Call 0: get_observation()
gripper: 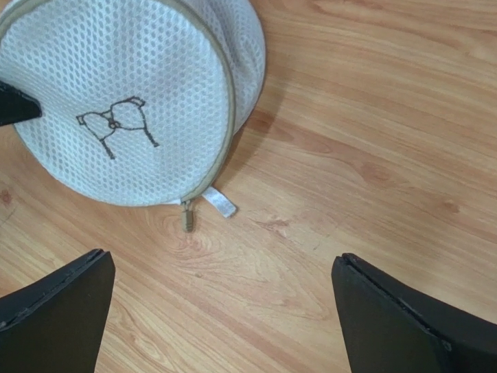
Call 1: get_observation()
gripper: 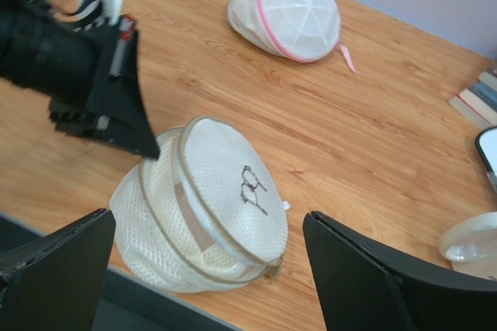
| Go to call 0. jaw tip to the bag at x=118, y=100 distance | 17.2 centimetres |
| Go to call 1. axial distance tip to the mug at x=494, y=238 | 8.3 centimetres |
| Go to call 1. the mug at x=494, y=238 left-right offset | right: 28.2 centimetres |
